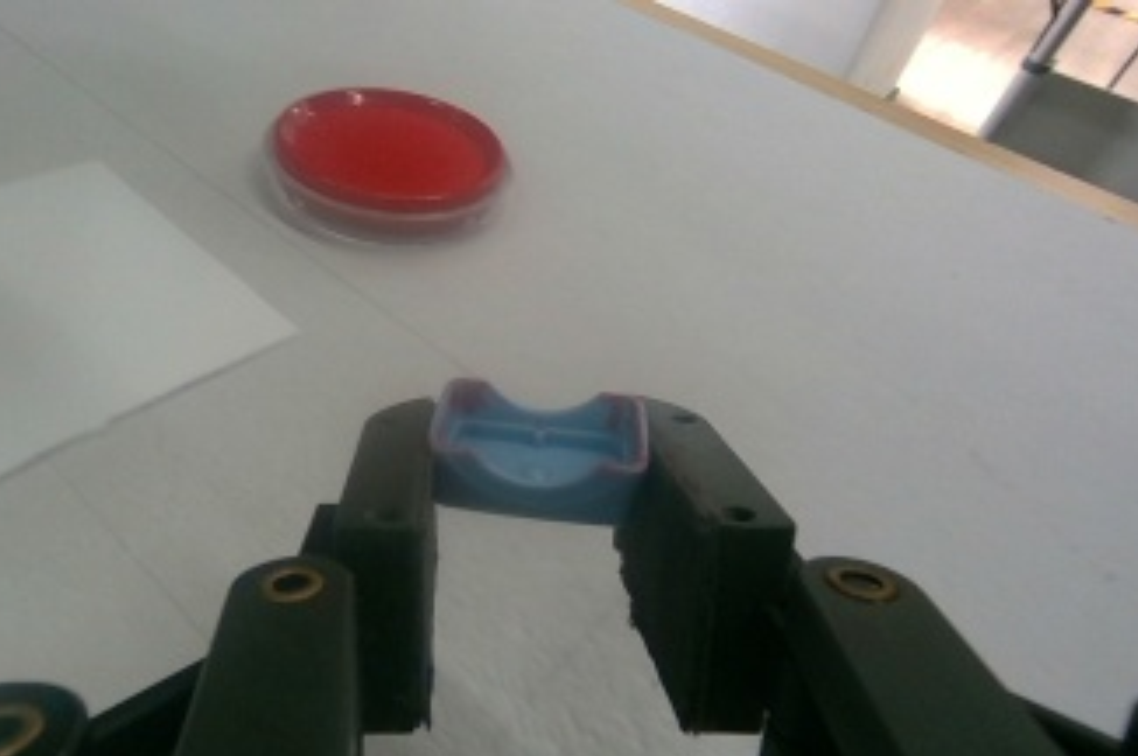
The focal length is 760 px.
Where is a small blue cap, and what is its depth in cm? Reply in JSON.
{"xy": [537, 453], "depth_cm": 8.1}
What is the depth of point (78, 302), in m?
0.193
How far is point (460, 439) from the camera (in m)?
0.080
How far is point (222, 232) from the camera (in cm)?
22.3
